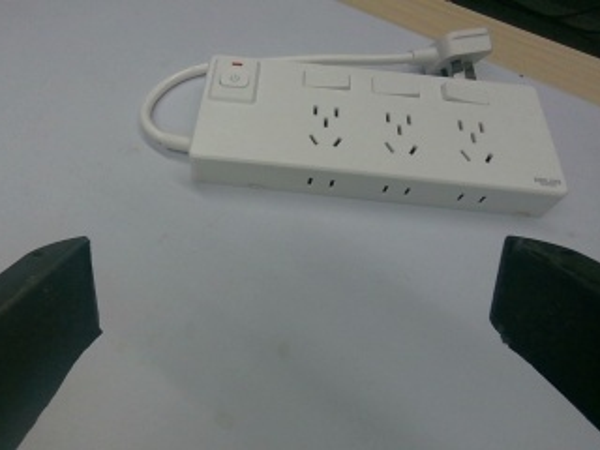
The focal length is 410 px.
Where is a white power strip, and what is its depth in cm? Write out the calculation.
Pixel: (381, 132)
Opposite edges: (150, 93), (547, 125)
Size in pixels = sqrt((547 - 150)^2 + (125 - 93)^2) = 398 px
True size ≈ 25.2 cm
Depth = focal length * true size / size in pixels = 410 * 25.2 / 398 = 26.0 cm
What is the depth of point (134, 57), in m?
0.301
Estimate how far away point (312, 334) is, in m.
0.206
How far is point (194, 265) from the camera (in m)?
0.222
